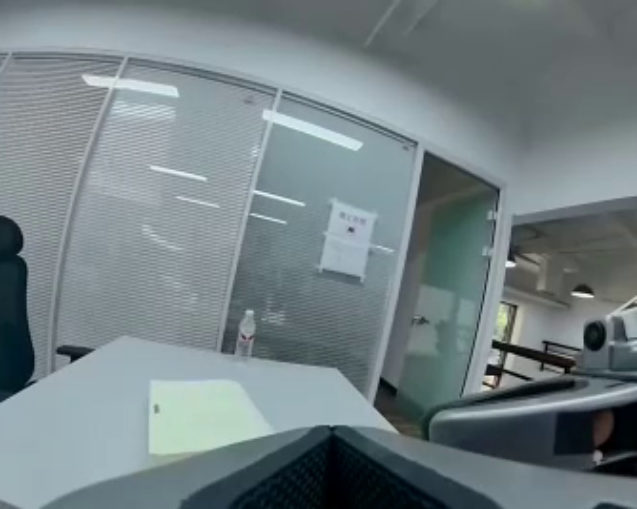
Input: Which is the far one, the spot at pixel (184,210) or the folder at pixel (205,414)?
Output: Probably the spot at pixel (184,210).
